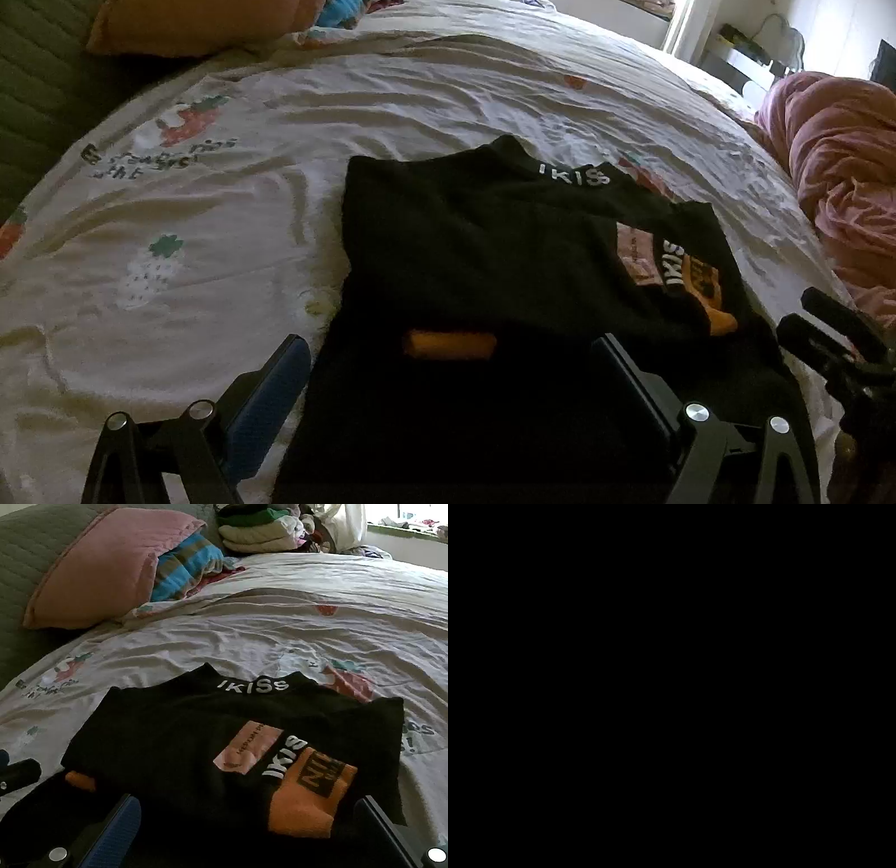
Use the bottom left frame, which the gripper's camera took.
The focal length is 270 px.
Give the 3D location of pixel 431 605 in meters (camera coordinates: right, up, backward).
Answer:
(0.576, 0.260, -0.567)

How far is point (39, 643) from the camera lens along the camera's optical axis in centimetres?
71.9

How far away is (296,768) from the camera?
0.216 meters

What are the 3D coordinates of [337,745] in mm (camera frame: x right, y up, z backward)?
(106, -54, -230)

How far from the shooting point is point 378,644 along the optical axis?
1.272 feet

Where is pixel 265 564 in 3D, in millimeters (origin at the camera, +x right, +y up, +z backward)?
(187, 608, -1209)

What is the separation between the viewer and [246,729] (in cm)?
27.2

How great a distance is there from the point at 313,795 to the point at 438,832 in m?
0.113

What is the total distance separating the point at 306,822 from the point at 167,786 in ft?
0.397

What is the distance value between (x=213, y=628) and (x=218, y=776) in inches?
15.23

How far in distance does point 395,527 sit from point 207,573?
2297 mm

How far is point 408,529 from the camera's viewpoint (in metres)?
1.821

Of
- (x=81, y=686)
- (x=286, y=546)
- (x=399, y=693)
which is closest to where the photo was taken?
(x=399, y=693)

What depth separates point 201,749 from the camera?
26.1 cm

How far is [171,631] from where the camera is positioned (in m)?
0.587

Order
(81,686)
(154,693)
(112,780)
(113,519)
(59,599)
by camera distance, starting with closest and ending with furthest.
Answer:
(112,780), (154,693), (81,686), (59,599), (113,519)

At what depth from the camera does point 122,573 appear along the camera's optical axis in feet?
2.176

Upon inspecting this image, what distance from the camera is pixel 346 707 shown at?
28.1 centimetres

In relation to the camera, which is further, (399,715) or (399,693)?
(399,693)

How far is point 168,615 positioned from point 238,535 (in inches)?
50.75

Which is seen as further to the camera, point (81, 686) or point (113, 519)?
point (113, 519)

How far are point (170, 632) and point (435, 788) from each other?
1.835 feet

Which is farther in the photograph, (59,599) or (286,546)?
(286,546)
